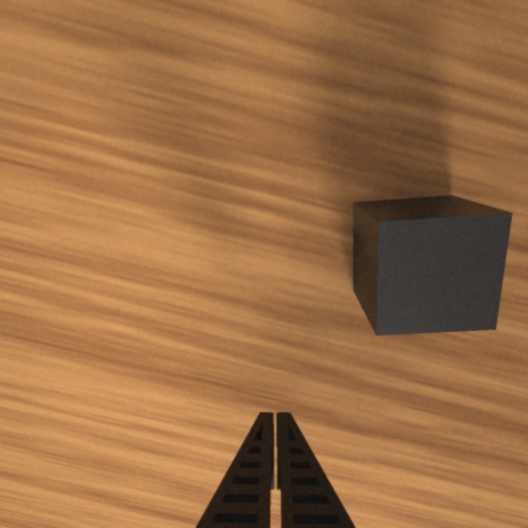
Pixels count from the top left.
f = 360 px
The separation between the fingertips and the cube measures 6.4 centimeters.
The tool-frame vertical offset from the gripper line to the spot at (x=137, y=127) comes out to 8.6 centimeters up.
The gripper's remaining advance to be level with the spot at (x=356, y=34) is 2.8 centimeters.
